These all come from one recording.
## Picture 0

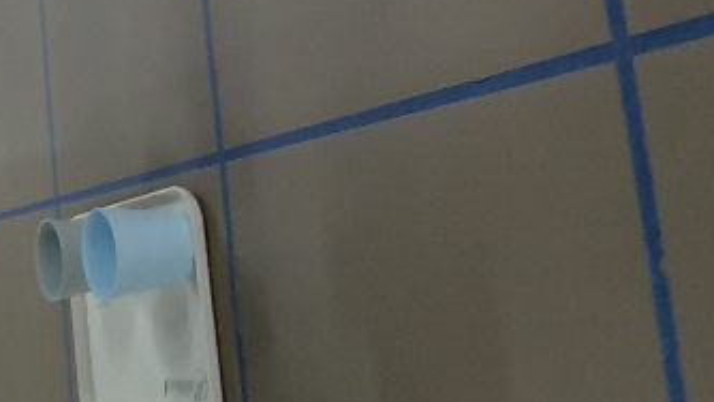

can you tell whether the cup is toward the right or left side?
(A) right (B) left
B

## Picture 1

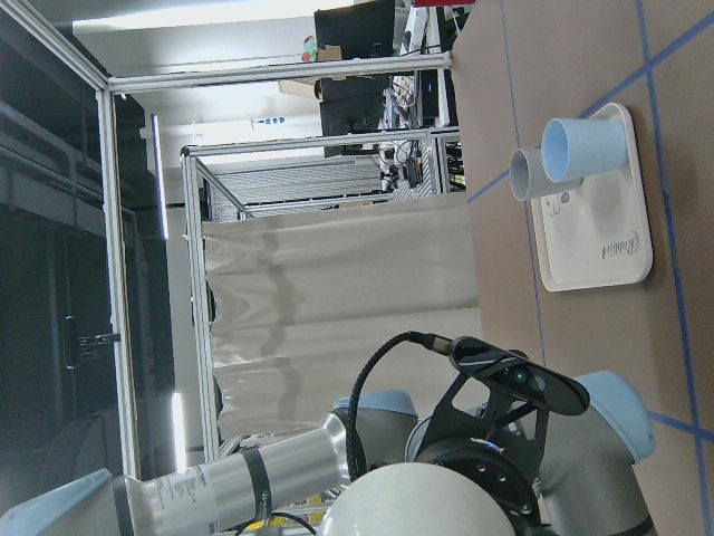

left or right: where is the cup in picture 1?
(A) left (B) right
B

